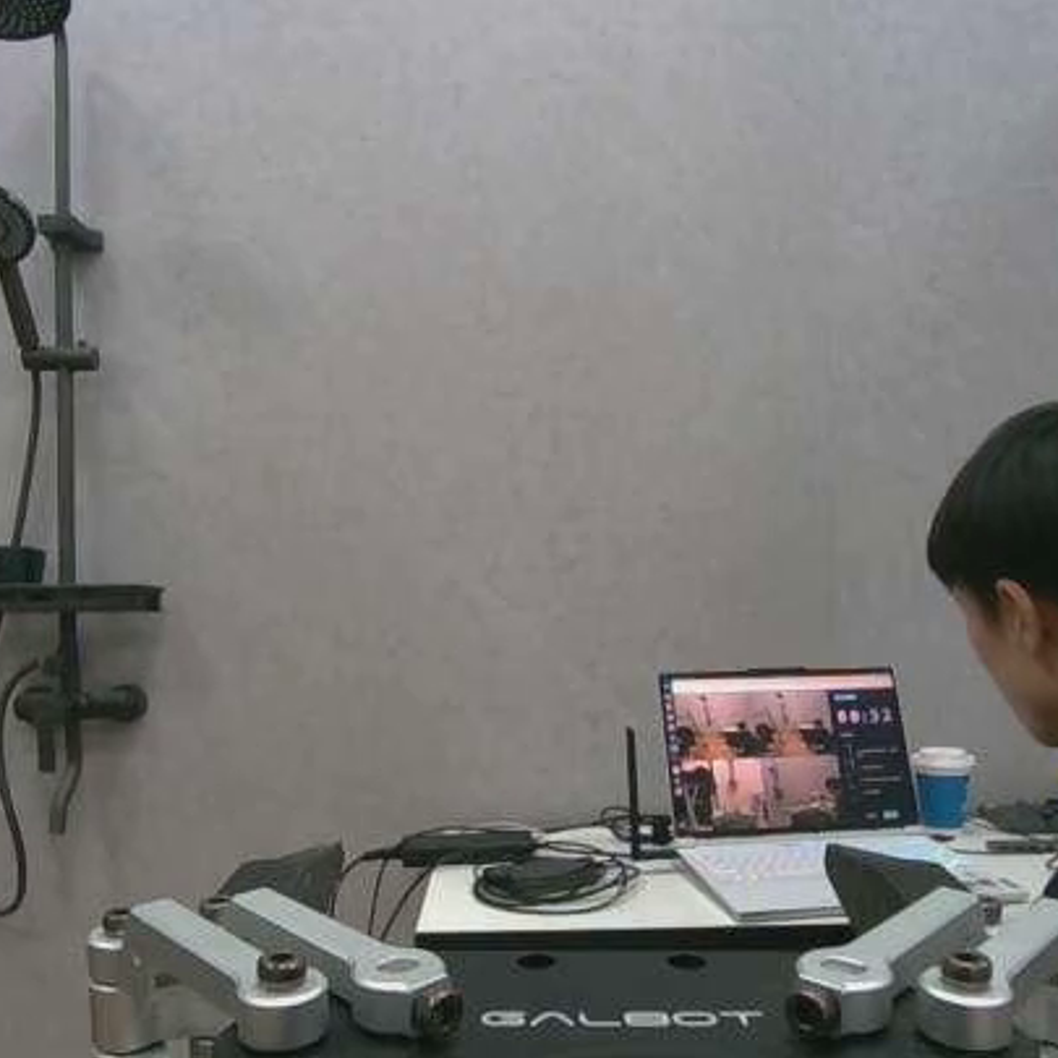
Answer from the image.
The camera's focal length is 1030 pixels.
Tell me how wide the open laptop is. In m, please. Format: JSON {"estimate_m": 0.34}
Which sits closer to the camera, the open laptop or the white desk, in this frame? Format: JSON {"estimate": "white desk"}
